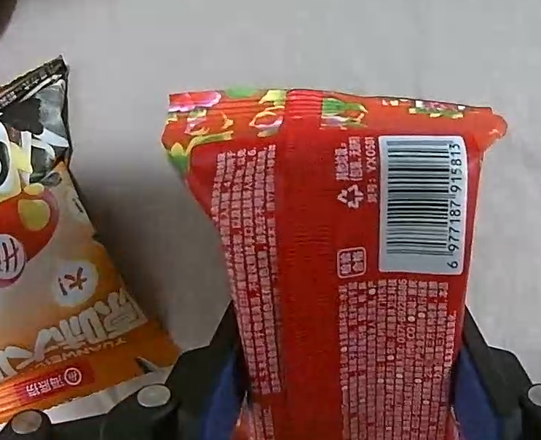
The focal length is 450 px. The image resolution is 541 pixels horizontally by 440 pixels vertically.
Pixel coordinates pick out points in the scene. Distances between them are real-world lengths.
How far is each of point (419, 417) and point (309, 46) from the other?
96mm

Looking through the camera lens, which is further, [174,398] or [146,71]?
[146,71]

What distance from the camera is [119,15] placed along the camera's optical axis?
0.123m

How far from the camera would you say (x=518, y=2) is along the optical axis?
9.8cm

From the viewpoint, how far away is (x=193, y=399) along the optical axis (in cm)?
7.7

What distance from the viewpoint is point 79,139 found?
0.131 metres

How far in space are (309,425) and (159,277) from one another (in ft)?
0.206

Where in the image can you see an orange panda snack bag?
(12, 273)

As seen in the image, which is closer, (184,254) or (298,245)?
(298,245)

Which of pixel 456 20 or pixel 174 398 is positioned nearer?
pixel 174 398

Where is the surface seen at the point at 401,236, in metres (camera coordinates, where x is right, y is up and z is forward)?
(0.024, -0.003, 0.080)

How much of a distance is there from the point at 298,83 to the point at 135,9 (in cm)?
5.8

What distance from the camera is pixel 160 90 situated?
0.124 meters

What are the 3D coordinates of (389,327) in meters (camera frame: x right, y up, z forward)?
(0.023, -0.022, 0.085)

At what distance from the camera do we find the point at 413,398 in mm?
89

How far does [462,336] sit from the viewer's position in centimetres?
8.8

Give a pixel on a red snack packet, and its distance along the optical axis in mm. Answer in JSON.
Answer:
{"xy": [340, 251], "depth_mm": 82}

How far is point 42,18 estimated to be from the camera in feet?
0.425

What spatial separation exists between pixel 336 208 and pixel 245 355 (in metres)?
0.038
